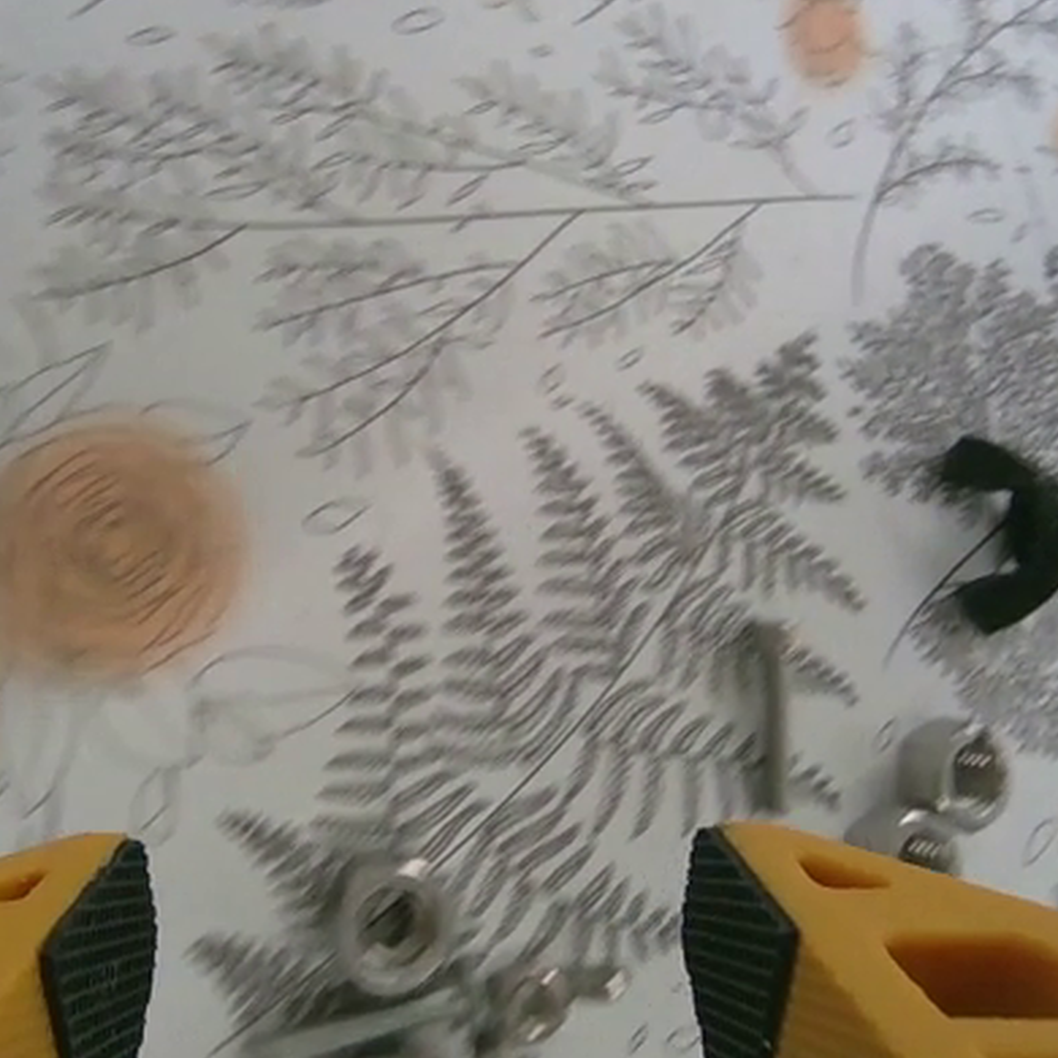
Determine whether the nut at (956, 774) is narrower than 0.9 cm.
Nope
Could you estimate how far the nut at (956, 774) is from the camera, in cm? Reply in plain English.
The camera is 20.0 cm from the nut at (956, 774).
